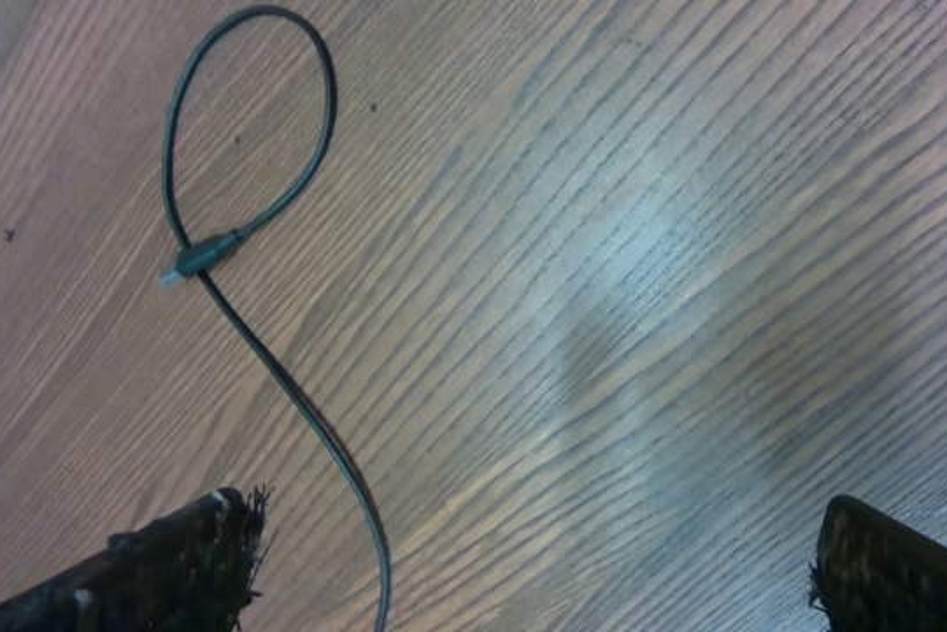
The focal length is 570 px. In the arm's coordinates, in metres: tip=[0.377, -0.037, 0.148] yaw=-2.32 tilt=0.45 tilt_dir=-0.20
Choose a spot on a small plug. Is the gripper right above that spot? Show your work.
Small plug: pixel (206, 253)
Going straight down, the gripper lands at: (635, 375)
Offset right in the picture: about -0.228 m
Offset up in the picture: about 0.054 m
Picture right, in the arm's axes = (cos(yaw), sin(yaw)) = (cos(-2.32), sin(-2.32)) = (-0.681, -0.732)
Picture up, in the arm's axes = (-sin(yaw), cos(yaw)) = (0.732, -0.681)
Move = offset right * picture right + offset up * picture up = -0.228 * (-0.681, -0.732) + 0.054 * (0.732, -0.681) = (0.195, 0.130) m
New position = tip + move = (0.377, -0.037) + (0.195, 0.130) = (0.572, 0.093) m
Length of the move = sqrt(0.195^2 + 0.130^2) = 0.234 m
Lined up (within 0.02 m)? 0.234 >= 0.02, so no
